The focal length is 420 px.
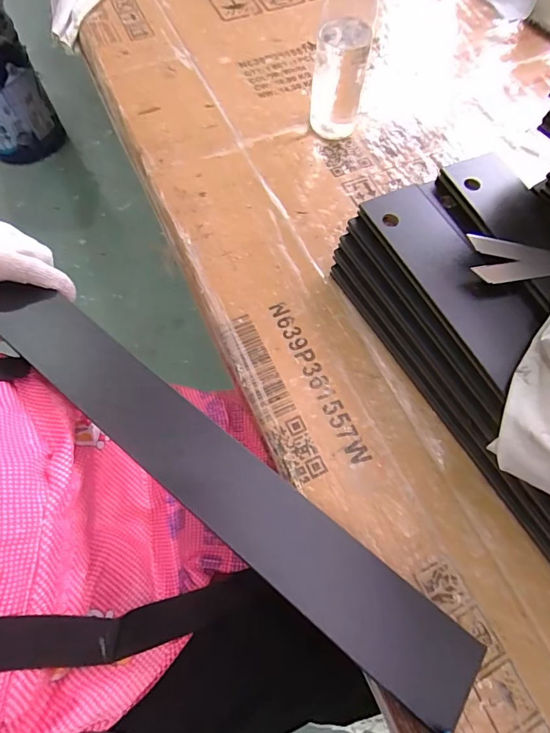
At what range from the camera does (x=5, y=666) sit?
0.904 ft

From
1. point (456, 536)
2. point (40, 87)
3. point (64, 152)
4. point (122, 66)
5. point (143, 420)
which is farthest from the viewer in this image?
point (64, 152)

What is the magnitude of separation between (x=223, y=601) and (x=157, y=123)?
0.509m

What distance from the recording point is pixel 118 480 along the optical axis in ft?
1.290

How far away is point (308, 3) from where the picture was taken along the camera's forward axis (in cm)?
55.7

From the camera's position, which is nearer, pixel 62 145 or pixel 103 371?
pixel 103 371

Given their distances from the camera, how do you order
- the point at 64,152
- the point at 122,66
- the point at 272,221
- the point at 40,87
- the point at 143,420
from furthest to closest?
the point at 64,152 > the point at 40,87 > the point at 122,66 > the point at 272,221 > the point at 143,420

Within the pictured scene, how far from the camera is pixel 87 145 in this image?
4.862 ft

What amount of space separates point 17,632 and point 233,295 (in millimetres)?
294

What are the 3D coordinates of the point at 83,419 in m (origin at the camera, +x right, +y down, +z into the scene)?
(-0.169, 0.047, 0.383)

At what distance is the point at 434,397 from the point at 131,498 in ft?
0.934

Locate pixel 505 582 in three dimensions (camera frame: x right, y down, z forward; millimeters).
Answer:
(169, 157, 304)

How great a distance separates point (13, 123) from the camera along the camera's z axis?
1269 millimetres

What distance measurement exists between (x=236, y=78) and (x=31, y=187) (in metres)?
1.178

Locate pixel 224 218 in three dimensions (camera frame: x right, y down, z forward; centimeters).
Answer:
(-5.2, -15.5, 43.9)

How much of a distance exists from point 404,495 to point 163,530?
213 mm

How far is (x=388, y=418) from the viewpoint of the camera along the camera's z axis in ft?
1.160

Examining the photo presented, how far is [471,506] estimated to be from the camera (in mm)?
327

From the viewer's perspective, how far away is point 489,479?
0.334m

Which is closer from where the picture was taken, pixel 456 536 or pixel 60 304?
pixel 456 536

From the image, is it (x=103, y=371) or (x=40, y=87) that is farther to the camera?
(x=40, y=87)

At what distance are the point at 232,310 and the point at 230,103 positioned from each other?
0.281m

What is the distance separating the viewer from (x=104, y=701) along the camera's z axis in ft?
1.029
